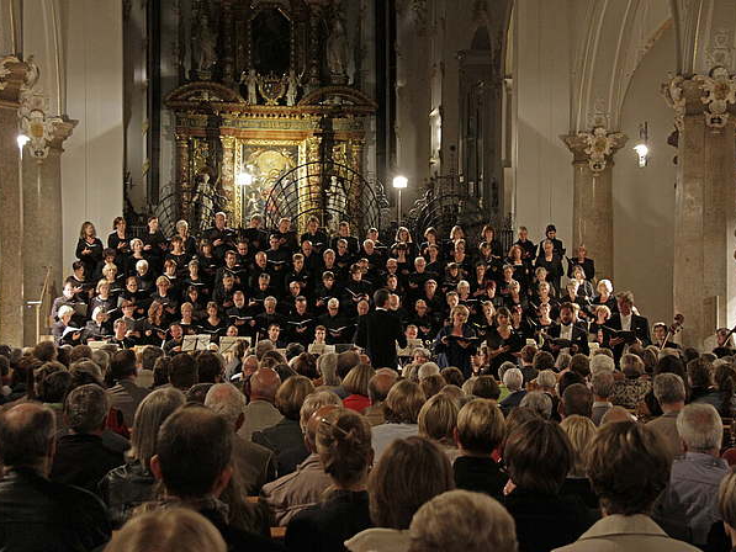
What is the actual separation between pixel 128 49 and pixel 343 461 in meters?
22.2

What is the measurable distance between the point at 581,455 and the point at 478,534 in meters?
2.15

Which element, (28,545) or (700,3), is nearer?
(28,545)

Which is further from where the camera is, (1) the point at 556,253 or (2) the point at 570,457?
(1) the point at 556,253

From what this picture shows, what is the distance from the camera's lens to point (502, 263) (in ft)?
47.2

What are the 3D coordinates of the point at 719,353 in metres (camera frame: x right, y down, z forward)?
(3.54, 0.78, 9.71)

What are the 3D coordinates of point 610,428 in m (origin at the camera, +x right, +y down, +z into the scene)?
(0.73, 0.46, 2.91)

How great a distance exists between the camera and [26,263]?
16.0 meters

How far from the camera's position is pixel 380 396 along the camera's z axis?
553cm

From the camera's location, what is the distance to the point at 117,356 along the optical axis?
652 cm

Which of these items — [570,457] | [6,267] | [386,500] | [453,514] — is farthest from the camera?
[6,267]

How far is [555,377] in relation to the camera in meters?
6.83

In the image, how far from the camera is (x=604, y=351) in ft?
26.5

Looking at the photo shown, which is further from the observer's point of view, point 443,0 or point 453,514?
point 443,0

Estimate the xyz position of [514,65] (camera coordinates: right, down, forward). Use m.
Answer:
(2.70, -3.86, 17.75)

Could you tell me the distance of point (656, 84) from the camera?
1983 centimetres

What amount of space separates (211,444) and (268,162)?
22.6 meters

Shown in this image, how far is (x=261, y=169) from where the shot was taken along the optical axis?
24.9m

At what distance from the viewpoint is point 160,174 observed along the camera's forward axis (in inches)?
963

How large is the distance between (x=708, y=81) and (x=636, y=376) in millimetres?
6947

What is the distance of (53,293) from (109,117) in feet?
11.1

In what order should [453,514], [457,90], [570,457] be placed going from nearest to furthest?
[453,514] → [570,457] → [457,90]

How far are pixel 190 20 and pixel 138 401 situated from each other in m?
20.4
